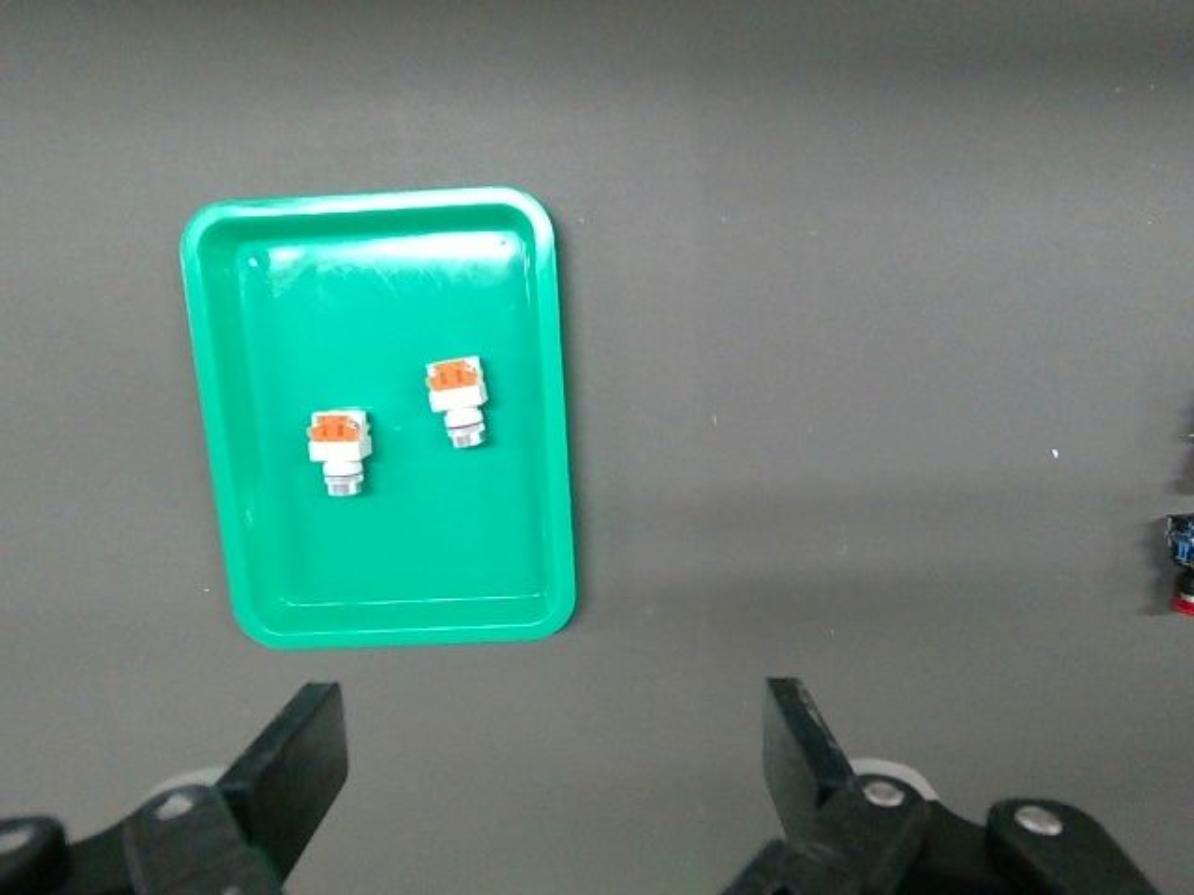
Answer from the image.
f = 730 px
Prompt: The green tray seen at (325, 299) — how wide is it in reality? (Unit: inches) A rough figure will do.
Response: approximately 10in

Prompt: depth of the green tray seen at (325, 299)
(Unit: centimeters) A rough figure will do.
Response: approximately 54cm

